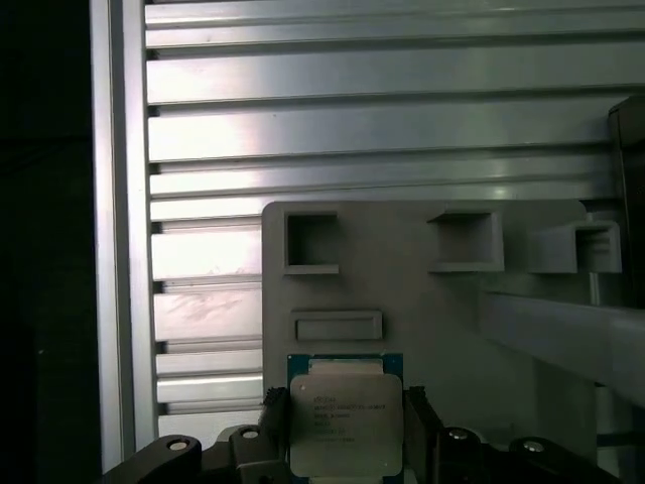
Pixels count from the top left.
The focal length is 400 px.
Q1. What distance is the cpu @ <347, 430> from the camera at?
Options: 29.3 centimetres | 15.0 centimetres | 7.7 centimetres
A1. 15.0 centimetres

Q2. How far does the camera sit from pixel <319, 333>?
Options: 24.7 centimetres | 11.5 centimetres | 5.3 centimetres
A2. 24.7 centimetres

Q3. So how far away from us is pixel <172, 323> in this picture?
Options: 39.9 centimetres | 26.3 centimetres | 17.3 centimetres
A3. 26.3 centimetres

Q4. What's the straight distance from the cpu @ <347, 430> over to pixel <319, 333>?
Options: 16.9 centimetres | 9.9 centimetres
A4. 9.9 centimetres

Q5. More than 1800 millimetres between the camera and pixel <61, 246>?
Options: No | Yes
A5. No

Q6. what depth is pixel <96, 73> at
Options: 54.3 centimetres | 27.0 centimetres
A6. 27.0 centimetres

